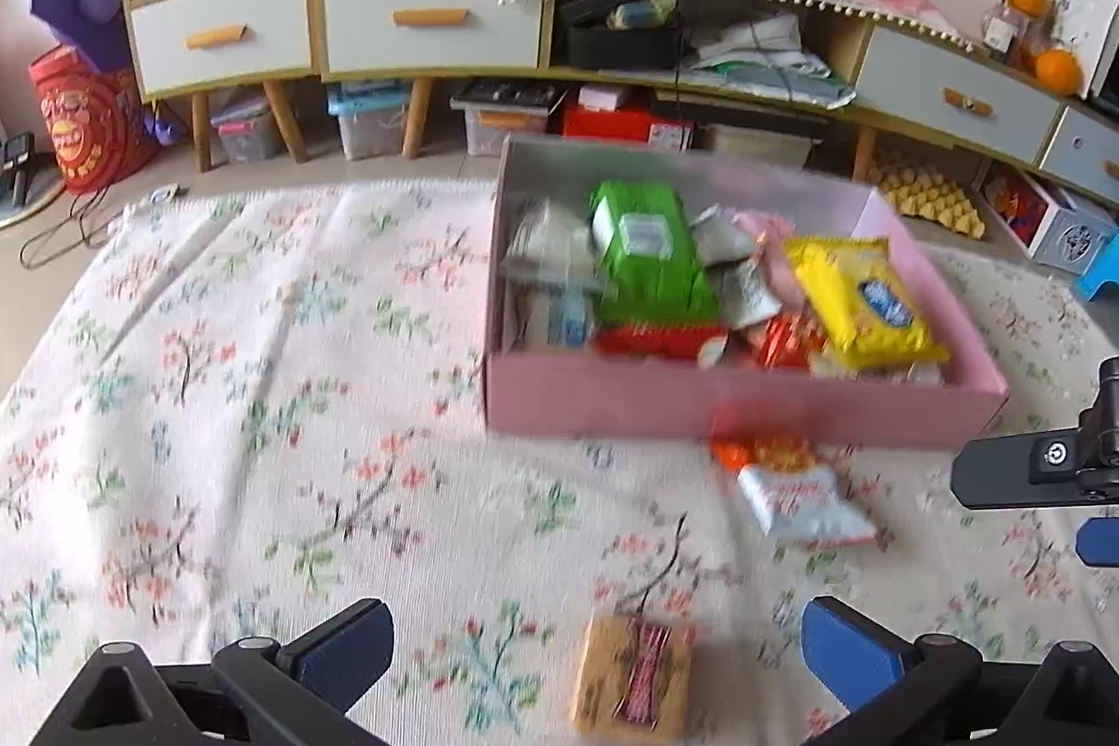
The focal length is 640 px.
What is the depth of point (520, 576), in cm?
22.5
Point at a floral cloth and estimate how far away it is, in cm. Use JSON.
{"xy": [220, 431], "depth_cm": 24.7}
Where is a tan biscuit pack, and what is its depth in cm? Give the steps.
Position in the image: (634, 682)
Edges: (577, 673), (690, 685)
Apparent size = √((690 − 577)² + (685 − 673)²) = 114 px
Actual size ≈ 3.5 cm
Distance from the camera = focal length × actual size ÷ apparent size = 640 × 3.5 ÷ 114 = 19.6 cm
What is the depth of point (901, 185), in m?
1.14
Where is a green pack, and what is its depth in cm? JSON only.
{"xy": [650, 252], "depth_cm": 27.9}
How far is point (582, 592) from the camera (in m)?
0.22
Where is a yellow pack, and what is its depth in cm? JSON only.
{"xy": [867, 303], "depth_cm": 28.0}
